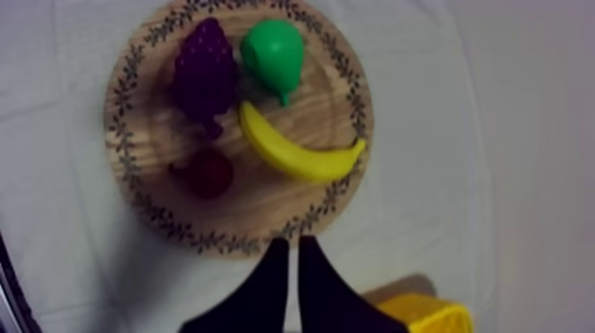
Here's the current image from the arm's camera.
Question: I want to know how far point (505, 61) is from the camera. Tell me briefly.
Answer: Maybe 439 millimeters.

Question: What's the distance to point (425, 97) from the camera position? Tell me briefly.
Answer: 460 millimeters.

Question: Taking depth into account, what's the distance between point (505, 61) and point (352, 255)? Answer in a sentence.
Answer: It comes to 363 millimeters.

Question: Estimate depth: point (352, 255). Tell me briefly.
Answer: Around 425 millimeters.

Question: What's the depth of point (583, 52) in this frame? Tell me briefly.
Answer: 333 millimeters, roughly.

